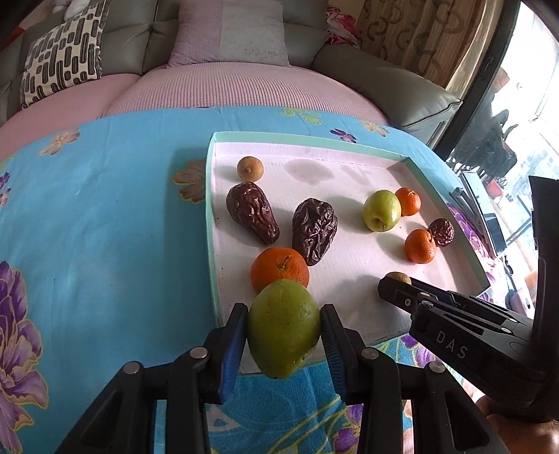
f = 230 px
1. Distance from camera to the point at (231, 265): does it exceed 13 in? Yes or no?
no
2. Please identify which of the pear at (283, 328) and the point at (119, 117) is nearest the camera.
the pear at (283, 328)
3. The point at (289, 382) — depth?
4.7 in
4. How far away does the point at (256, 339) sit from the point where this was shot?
3.7 in
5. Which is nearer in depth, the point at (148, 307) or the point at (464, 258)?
the point at (148, 307)
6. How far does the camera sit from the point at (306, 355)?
3.7 in
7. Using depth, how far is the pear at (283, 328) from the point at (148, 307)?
3.8 in
